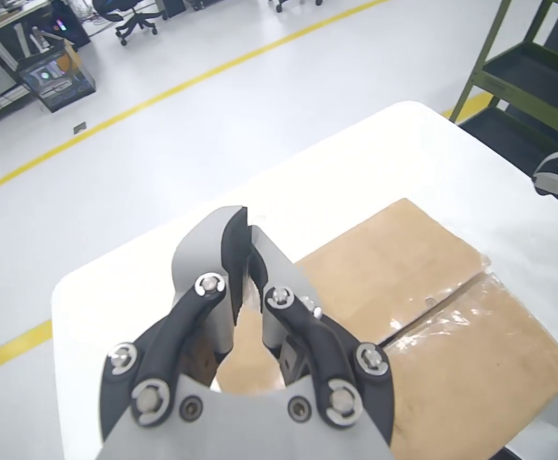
front-most of the surface at (x=129, y=328), the surface at (x=339, y=291) = surface at (x=339, y=291)
direct distance the box near (x=422, y=351)–the surface at (x=176, y=123) (cm) = 191.6
the box near (x=422, y=351) depth value (cm) = 26.1
depth at the surface at (x=475, y=131) (cm) = 126.8
range to the surface at (x=387, y=120) (cm) = 64.9
distance from the surface at (x=475, y=131) to the surface at (x=339, y=291) (cm) = 141.0
deeper object, the surface at (x=267, y=262) vs the surface at (x=112, y=25) = surface at (x=112, y=25)
distance from camera to the surface at (x=176, y=123) (cm) = 172.8
